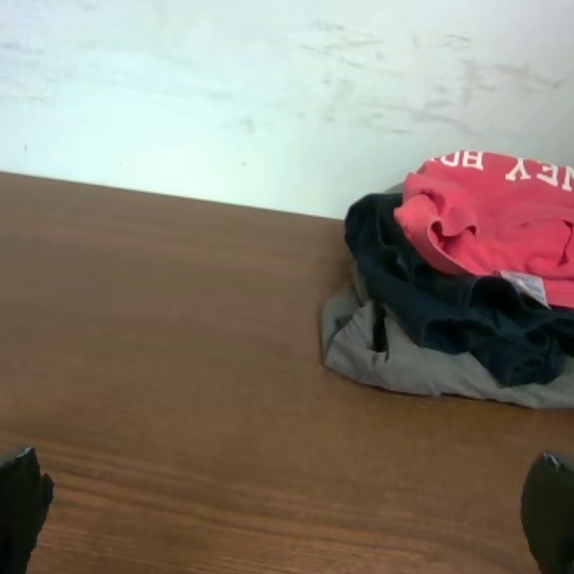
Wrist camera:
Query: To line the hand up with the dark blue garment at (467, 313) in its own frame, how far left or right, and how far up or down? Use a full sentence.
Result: To center the dark blue garment at (467, 313) on the tool axis, the gripper moves 0.121 metres to the right and 0.089 metres down.
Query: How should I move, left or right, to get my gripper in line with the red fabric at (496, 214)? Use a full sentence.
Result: Horizontally, the red fabric is offset from the gripper to the right.
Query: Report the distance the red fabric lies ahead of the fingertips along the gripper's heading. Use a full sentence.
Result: For the fingertips to be even with the red fabric, the arm must advance 0.328 metres.
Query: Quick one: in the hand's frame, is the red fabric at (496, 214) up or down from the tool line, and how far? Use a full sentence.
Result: The up/down move of the end effector in its own frame that lines it up with the red fabric at (496, 214) is 0.048 metres down.
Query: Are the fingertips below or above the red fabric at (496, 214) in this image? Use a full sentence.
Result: In the image, the fingertips are below the red fabric at (496, 214).
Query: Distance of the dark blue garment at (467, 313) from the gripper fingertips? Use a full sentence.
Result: The dark blue garment lies roughly 0.280 metres from the fingertips.
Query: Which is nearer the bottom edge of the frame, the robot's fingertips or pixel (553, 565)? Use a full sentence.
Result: Pixel (553, 565) is nearer the bottom of the frame than the robot's fingertips.
